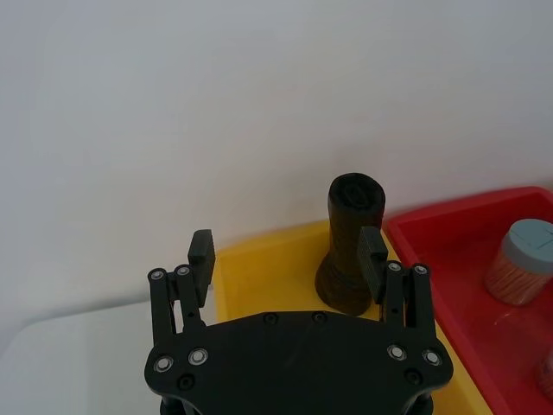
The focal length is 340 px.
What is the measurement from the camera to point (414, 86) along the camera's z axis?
0.274m

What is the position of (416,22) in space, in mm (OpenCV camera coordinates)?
(101, -133, 242)

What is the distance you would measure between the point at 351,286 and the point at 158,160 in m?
0.208

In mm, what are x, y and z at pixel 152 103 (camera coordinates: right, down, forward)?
(-94, -80, 257)

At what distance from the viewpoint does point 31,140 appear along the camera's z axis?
10.27 inches

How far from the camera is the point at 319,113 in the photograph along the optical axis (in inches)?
11.12

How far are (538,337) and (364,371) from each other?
1.106 feet

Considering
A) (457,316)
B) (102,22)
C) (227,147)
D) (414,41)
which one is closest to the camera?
(102,22)

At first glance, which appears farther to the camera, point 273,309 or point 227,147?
point 273,309

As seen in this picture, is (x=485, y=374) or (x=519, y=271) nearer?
(x=485, y=374)

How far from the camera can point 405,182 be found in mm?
354

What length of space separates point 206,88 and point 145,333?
0.928 ft

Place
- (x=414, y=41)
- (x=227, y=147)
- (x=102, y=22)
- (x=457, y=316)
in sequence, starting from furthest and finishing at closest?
(x=457, y=316) > (x=227, y=147) > (x=414, y=41) > (x=102, y=22)

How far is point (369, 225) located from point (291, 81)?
0.124m

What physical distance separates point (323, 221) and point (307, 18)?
0.215 metres

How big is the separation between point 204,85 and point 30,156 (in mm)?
152

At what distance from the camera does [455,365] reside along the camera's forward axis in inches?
9.68

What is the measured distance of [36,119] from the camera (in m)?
0.250

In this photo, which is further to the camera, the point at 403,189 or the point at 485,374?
the point at 403,189

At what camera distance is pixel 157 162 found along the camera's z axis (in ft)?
0.967

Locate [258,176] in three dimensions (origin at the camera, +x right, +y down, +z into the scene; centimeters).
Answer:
(-1.6, -3.0, 32.4)

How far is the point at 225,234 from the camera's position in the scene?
374 mm

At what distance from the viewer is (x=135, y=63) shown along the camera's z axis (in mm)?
234
